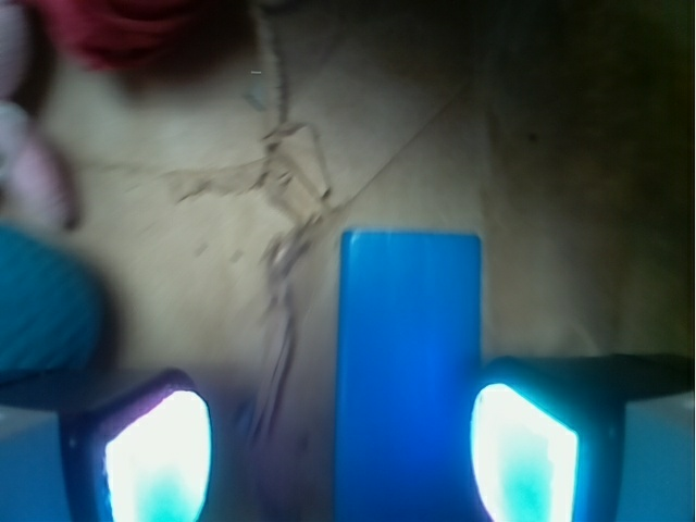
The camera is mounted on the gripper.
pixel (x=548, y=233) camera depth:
9 centimeters
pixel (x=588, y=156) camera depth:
9 centimeters
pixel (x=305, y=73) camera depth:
9 centimeters
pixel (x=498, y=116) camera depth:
9 centimeters
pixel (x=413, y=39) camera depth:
9 centimeters
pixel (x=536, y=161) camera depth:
9 centimeters
